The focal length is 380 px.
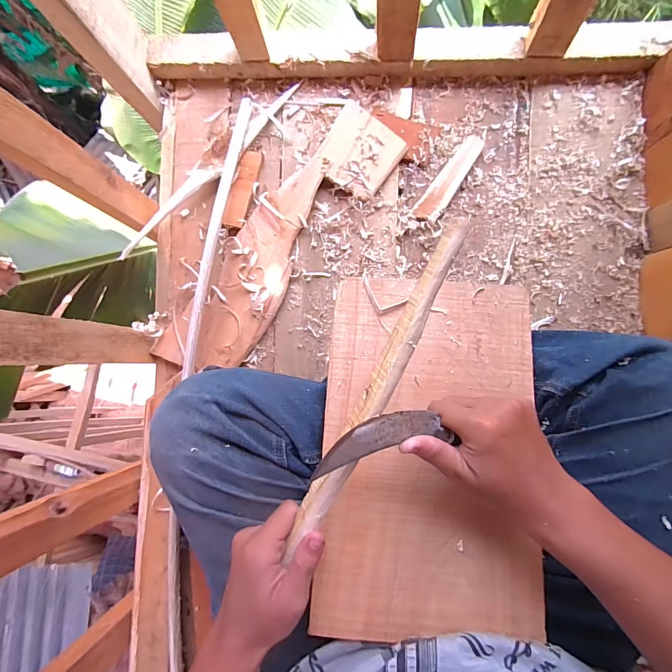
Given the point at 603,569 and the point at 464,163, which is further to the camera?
the point at 464,163

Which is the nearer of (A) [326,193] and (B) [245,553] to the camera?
(B) [245,553]

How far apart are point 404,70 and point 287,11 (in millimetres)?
865

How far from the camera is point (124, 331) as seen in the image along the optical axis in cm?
53.2

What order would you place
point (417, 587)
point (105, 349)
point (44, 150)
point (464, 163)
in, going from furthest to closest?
1. point (464, 163)
2. point (105, 349)
3. point (44, 150)
4. point (417, 587)

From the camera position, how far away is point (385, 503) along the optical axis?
0.348 meters

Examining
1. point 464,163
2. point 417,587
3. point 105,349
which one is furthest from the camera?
point 464,163

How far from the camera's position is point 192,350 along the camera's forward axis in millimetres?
516

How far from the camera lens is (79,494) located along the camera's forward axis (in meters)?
0.466

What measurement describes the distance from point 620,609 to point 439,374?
0.208m

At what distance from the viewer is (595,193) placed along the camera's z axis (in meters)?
0.533

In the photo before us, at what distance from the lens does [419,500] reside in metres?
0.349

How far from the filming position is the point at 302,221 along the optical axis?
0.564m

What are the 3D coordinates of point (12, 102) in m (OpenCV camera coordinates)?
(-0.302, -0.218, 0.357)

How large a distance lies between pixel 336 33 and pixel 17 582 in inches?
88.27

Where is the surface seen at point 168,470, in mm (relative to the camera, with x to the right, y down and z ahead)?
(-157, 127, 359)

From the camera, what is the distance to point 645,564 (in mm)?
253

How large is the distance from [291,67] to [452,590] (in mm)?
678

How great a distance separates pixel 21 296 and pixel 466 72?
76.3 centimetres

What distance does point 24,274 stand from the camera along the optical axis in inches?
24.05

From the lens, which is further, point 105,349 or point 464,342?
point 105,349

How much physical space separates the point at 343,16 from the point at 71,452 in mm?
1967

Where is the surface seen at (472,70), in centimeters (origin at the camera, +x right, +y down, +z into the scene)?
(19.5, -37.8, 54.5)
